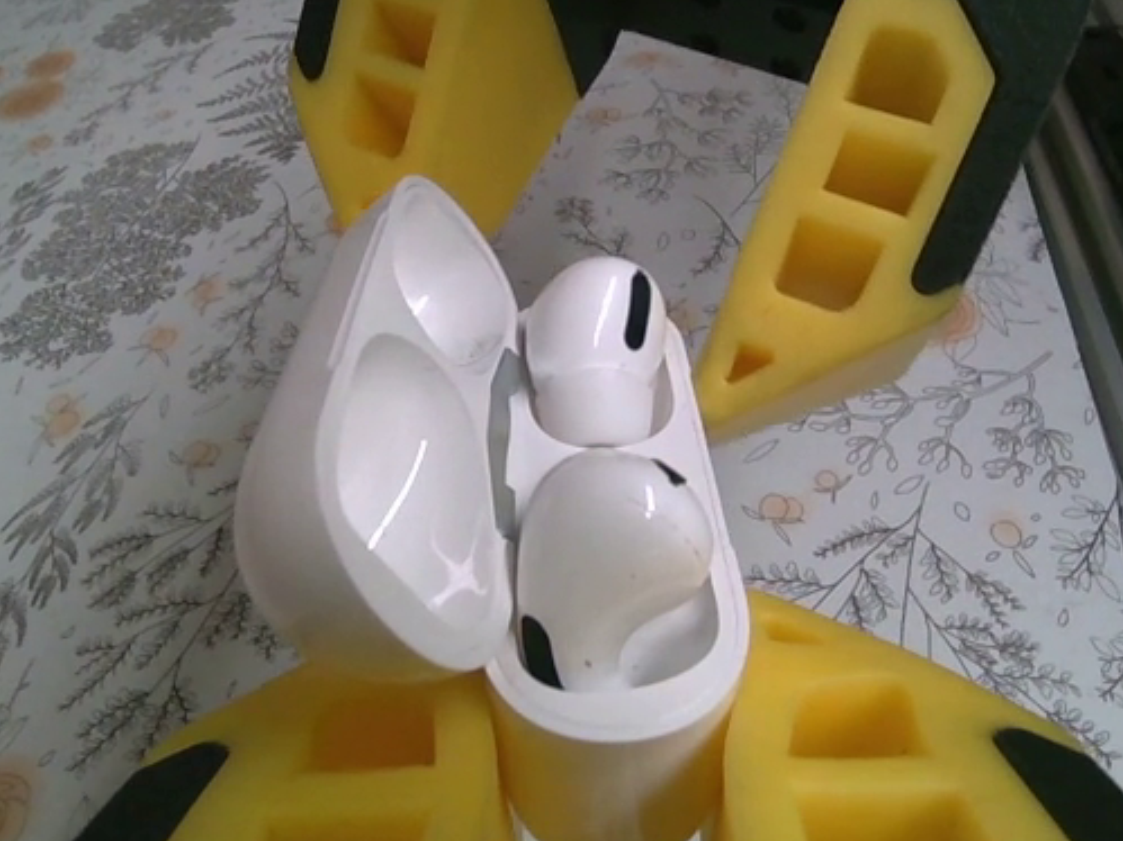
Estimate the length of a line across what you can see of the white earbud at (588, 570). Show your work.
Real size: about 1.5 cm
Edge pixels: (518, 570), (707, 570)
Size in pixels = 707 - 518 = 189 px
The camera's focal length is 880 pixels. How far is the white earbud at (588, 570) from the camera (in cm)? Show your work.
Distance = focal length * real size / size in pixels = 880 * 1.5 / 189 = 7.0 cm
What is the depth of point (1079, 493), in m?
0.272
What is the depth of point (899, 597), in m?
0.254
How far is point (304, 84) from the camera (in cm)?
12.4
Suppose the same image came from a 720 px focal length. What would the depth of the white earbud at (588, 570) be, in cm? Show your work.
Distance = focal length * real size / size in pixels = 720 * 1.5 / 189 = 5.7 cm
